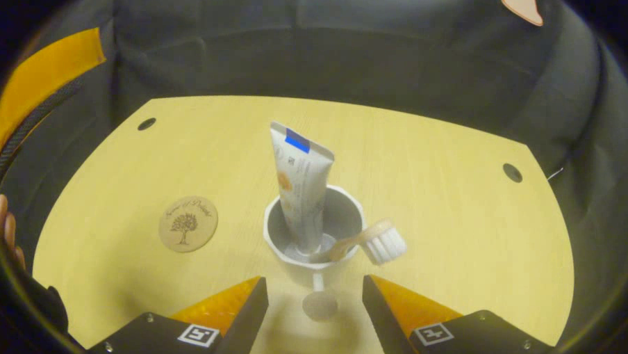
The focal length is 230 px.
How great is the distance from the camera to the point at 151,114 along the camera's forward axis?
480 millimetres

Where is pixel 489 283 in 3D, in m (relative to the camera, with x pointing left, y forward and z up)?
(-0.224, 0.186, -0.152)

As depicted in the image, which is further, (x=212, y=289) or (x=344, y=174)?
(x=344, y=174)

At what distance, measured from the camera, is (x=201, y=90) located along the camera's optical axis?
25.58 inches

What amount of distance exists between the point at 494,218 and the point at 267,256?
33.1 centimetres

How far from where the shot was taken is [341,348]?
157mm

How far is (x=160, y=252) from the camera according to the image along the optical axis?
22.4 cm

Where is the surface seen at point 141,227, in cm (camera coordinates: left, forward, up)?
(25.5, 24.6, -8.1)

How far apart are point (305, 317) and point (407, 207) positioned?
19.9 cm

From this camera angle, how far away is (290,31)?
0.445 m

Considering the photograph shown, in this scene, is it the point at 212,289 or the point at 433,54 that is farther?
the point at 433,54

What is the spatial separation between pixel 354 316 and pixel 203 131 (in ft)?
1.428

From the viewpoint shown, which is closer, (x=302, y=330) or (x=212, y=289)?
(x=302, y=330)

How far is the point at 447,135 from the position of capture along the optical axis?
1.294 feet

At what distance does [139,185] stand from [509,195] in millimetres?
652

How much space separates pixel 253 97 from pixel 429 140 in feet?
1.355

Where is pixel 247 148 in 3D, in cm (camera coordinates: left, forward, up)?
(11.2, 36.2, 5.5)

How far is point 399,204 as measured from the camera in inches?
11.01

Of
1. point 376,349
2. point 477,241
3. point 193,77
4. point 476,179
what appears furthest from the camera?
point 193,77

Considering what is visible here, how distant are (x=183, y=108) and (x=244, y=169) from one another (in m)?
0.341

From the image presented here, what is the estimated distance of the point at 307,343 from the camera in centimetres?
16.2

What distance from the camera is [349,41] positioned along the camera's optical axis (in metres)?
0.431

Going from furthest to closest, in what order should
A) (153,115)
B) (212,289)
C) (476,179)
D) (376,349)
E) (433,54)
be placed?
(153,115), (433,54), (476,179), (212,289), (376,349)
